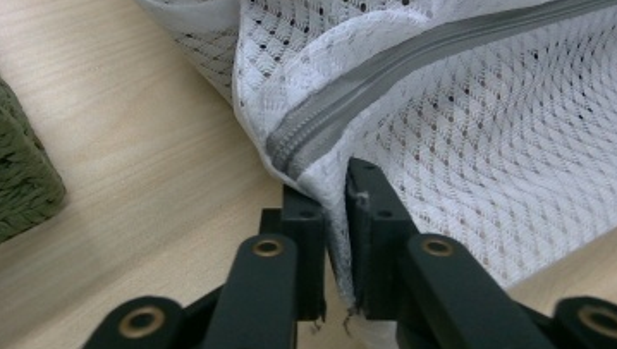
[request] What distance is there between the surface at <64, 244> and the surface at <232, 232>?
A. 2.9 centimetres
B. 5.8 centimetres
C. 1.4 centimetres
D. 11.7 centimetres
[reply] B
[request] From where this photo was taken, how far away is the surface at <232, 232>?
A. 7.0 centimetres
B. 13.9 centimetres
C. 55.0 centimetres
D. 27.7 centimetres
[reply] B
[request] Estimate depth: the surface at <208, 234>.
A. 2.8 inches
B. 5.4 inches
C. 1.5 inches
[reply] B
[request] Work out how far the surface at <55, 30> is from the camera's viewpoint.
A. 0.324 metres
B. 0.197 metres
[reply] B
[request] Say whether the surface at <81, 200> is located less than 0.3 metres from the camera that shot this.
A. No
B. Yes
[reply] B
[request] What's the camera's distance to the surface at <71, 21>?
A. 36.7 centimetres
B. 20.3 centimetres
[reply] B
